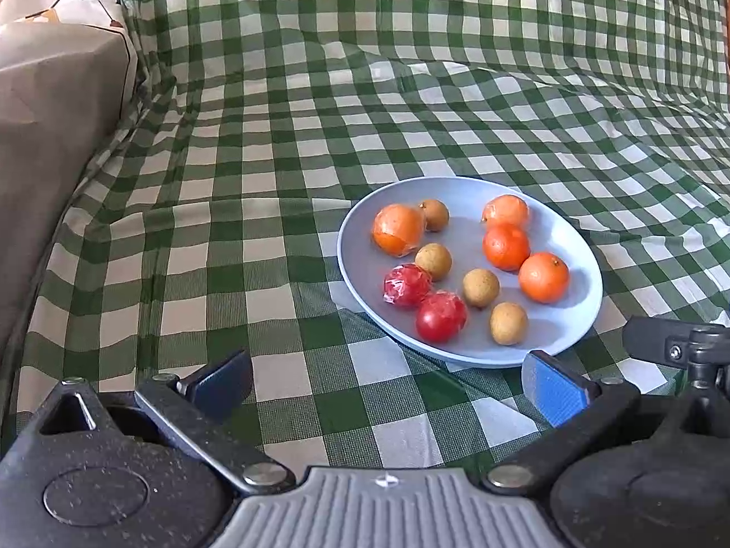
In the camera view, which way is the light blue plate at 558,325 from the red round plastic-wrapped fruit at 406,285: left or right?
right
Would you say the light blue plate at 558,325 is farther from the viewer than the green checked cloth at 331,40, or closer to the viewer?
closer
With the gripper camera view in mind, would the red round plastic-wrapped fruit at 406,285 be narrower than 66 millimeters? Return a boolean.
true
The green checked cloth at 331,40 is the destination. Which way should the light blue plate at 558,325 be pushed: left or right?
left
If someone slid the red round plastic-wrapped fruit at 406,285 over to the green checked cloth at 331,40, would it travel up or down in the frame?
up
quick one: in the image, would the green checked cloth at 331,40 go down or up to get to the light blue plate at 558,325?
down
